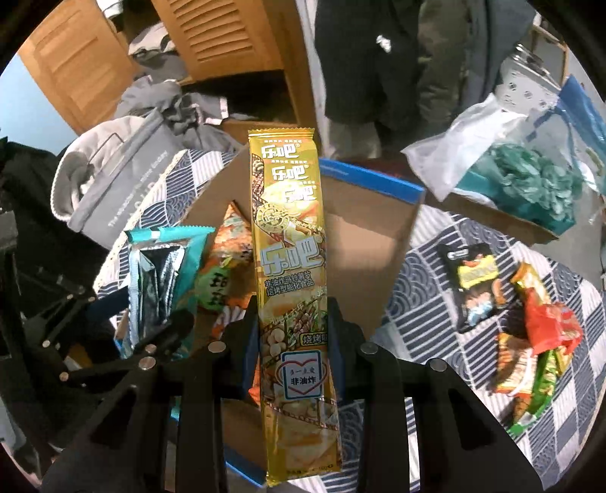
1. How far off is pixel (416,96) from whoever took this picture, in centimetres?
Roughly 34.5 centimetres
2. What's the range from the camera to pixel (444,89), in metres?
Roughly 0.280 metres
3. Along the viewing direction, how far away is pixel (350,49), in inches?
Roughly 12.7 inches
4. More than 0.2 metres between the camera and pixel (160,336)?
No
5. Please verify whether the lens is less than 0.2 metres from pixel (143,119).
No
